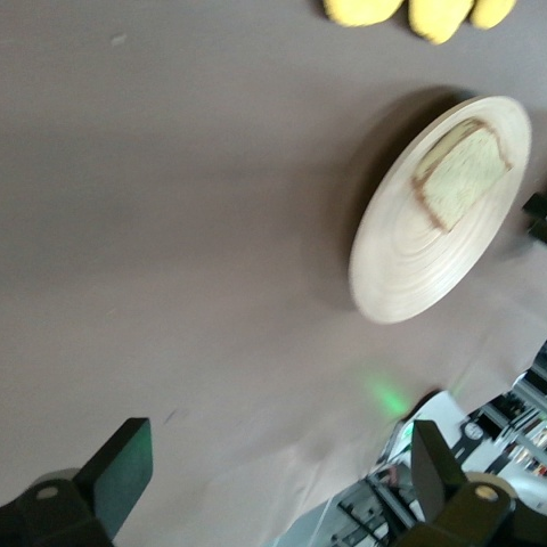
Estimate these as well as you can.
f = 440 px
fingertips to the toast at pixel (x=459, y=171): right 0.18 metres; up 0.15 metres; forward 0.34 metres
